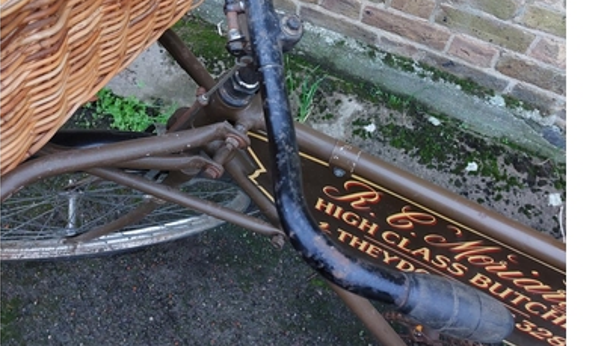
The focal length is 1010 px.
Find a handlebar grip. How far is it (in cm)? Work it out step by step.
Position in the image: (458, 310)
Endpoints: (409, 292), (512, 330)
Size in pixels = sqrt((512 - 409)**2 + (330 - 292)**2) = 110 px
Physical size ~ 9.2 cm
Distance = focal length * physical size / size in pixels = 1010 * 9.2 / 110 = 84.5 cm
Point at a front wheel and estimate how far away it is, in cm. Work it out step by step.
Position in the image: (94, 209)
Endpoints: (0, 227), (248, 203)
Size in pixels = sqrt((248 - 0)**2 + (227 - 203)**2) = 249 px
Physical size ~ 41.2 cm
Distance = focal length * physical size / size in pixels = 1010 * 41.2 / 249 = 167.1 cm
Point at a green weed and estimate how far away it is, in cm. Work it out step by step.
Position in the image: (127, 112)
Endpoints: (89, 105), (165, 121)
Size in pixels = sqrt((165 - 89)**2 + (121 - 105)**2) = 78 px
Physical size ~ 14.1 cm
Distance = focal length * physical size / size in pixels = 1010 * 14.1 / 78 = 182.6 cm
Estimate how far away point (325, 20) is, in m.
1.908
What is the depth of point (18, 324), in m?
1.607
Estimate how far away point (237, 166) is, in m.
1.236
